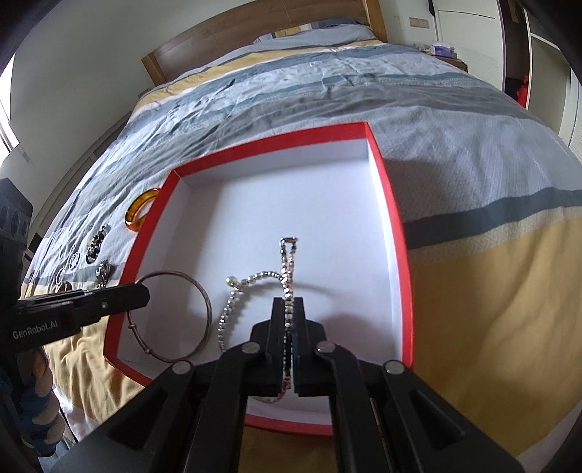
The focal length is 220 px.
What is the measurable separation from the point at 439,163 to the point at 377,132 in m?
0.079

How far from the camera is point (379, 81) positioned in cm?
33.3

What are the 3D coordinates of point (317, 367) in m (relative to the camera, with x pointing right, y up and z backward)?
(0.010, -0.044, -0.071)

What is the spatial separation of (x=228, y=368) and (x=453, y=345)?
11.9cm

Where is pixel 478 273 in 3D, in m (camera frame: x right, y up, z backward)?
(0.125, -0.019, -0.106)

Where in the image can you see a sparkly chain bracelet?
(287, 262)

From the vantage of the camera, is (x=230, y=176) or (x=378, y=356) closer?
(x=378, y=356)

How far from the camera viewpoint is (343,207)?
16.8 centimetres

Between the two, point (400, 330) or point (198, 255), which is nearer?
point (400, 330)

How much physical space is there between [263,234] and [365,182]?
3.77 inches

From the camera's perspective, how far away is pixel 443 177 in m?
0.153

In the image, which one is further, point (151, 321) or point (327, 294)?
point (151, 321)

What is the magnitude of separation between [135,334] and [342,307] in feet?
0.515

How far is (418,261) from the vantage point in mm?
128

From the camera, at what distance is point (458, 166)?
15.4 centimetres

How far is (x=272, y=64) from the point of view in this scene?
743mm

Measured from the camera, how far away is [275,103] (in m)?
0.359

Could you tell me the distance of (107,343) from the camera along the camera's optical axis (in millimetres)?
123

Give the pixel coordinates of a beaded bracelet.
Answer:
(233, 302)
